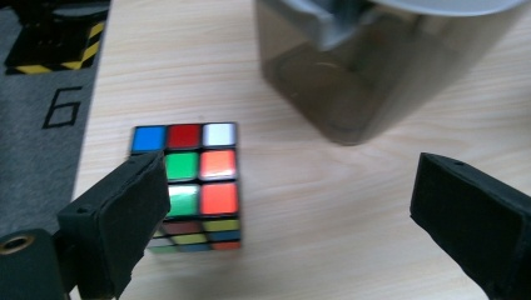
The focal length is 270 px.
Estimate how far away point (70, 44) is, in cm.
125.5
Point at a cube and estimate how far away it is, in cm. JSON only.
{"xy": [202, 224], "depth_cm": 12.9}
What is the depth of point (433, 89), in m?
0.220
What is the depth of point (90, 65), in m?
1.186
